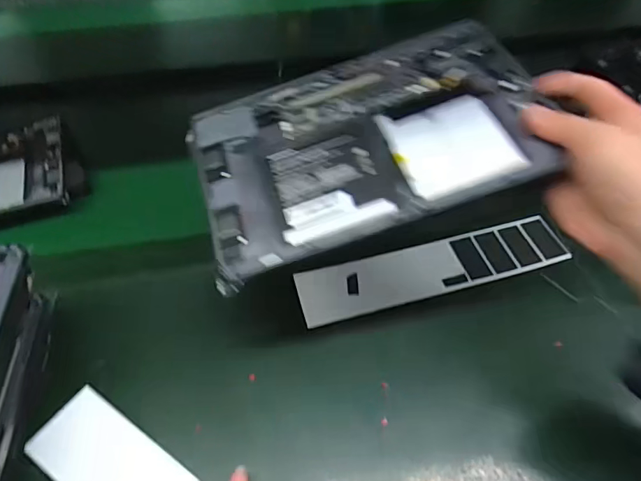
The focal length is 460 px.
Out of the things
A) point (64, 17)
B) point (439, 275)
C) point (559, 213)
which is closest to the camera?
point (559, 213)

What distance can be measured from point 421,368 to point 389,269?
10.2 centimetres

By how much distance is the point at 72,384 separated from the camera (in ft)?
1.237

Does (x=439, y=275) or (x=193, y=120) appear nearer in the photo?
(x=193, y=120)

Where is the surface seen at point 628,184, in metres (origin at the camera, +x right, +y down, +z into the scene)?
(0.180, -0.033, 0.271)

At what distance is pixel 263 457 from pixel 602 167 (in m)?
0.306

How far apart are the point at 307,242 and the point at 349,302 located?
0.140m

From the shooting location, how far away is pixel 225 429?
357mm

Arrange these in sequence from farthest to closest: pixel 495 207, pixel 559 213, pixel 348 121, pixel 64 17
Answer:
1. pixel 64 17
2. pixel 495 207
3. pixel 348 121
4. pixel 559 213

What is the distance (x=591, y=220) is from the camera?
0.960 feet

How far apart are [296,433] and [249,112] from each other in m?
0.260

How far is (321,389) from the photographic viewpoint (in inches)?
14.96

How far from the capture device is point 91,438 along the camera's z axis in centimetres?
35.6

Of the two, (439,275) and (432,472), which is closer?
(432,472)

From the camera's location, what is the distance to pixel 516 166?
0.994 ft

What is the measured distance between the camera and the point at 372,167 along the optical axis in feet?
1.073

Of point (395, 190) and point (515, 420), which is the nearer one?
point (395, 190)

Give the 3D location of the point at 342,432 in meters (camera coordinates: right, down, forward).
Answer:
(0.017, 0.149, 0.360)

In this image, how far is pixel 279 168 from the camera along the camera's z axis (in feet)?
1.128

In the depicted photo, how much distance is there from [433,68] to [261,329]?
0.858ft

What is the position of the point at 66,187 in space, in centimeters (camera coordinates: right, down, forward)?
(-27.0, -5.6, 49.2)

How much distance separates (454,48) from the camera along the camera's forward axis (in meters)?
0.381

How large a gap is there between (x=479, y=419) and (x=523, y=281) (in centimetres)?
13.9
